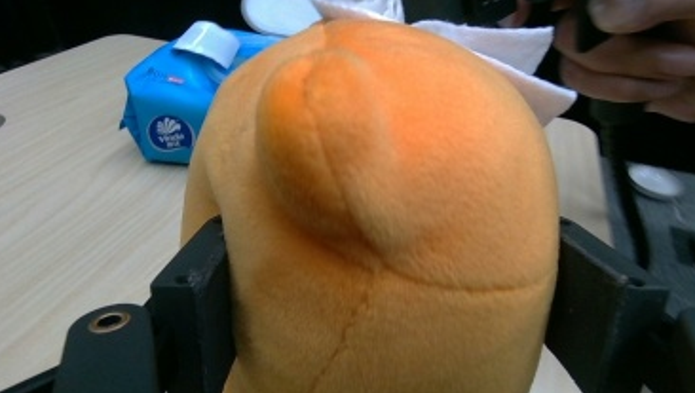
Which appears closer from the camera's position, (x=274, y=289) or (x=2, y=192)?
(x=274, y=289)

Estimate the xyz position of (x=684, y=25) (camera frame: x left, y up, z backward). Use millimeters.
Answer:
(-125, 63, -153)

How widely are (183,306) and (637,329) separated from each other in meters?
0.074

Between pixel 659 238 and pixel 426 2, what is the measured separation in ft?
4.770

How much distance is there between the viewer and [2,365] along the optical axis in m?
0.191

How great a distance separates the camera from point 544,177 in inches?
2.82

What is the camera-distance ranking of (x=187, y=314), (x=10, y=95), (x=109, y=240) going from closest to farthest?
(x=187, y=314), (x=109, y=240), (x=10, y=95)

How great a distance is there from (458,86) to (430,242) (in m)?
0.025

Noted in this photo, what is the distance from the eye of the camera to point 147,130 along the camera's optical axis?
30.0cm

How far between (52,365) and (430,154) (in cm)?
21.8

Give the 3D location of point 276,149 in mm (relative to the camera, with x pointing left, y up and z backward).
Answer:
(11, 7, -63)

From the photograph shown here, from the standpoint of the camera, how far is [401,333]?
0.064m

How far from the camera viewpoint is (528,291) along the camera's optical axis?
0.221 ft

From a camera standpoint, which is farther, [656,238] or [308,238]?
[656,238]

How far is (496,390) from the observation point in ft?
0.228

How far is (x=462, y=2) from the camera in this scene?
4.93 inches

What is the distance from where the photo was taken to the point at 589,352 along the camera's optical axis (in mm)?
72

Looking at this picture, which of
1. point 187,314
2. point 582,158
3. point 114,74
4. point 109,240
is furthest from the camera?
point 114,74

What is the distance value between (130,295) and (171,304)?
0.188 m

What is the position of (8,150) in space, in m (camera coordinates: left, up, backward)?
(0.273, 0.037, -0.332)

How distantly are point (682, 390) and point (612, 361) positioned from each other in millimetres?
11

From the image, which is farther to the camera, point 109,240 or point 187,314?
point 109,240

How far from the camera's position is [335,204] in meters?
0.062
